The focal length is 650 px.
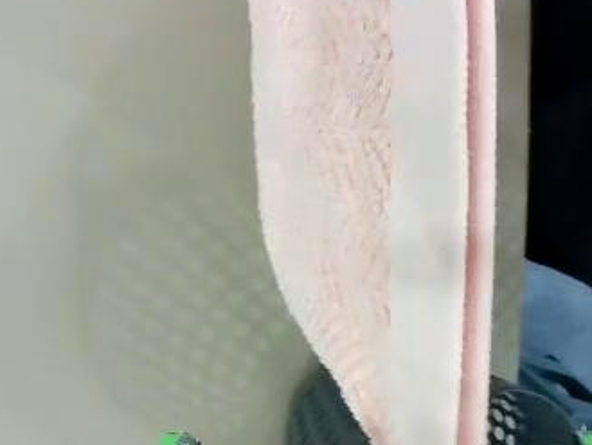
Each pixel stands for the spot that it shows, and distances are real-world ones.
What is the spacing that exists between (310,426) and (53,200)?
290 mm

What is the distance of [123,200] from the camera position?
21.67 inches

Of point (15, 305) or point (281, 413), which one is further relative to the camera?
point (281, 413)

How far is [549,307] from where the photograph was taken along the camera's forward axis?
1694 mm

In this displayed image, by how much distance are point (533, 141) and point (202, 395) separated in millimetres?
433

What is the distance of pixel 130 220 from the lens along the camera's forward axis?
55.4cm

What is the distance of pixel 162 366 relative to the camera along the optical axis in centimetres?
57.5

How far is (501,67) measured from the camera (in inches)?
23.63

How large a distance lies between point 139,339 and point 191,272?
0.077 meters

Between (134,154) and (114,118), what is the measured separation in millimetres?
36

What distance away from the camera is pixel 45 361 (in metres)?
0.553

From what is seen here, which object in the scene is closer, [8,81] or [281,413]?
[8,81]

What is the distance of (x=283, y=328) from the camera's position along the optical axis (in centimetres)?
59.1

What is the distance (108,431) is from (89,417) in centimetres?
2.3

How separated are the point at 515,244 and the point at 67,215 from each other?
429mm

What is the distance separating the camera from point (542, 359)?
1655mm

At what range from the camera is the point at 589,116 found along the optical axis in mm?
585

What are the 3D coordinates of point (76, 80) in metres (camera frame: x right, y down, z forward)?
(-0.189, -0.123, 0.529)

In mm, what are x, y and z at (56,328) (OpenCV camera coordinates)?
(-216, 91, 552)

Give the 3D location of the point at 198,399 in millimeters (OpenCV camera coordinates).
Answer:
(-92, 162, 584)
